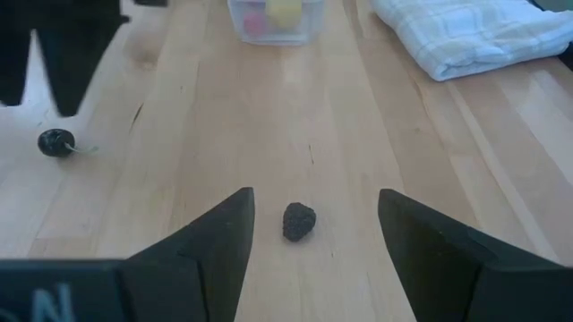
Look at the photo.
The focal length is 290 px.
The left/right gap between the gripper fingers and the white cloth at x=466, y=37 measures 17.9 cm right.
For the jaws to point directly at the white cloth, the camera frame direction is up.
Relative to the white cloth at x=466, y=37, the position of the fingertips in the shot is lower.
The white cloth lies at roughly 30.7 cm from the camera.
